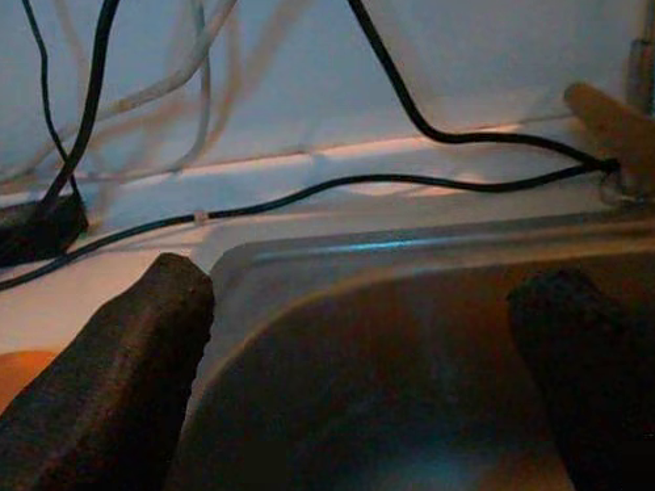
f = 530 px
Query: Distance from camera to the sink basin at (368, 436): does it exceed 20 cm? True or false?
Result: true
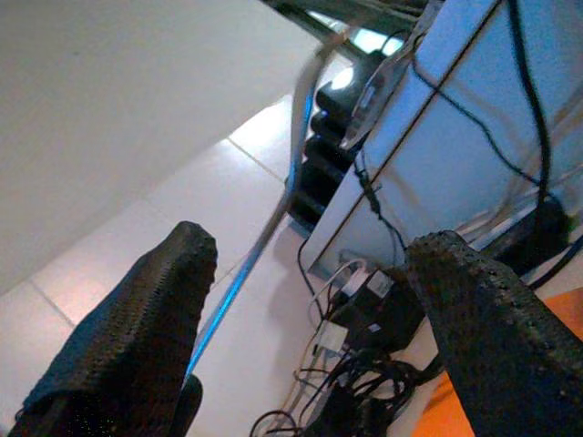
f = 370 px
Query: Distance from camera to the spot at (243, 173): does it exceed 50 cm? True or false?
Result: true
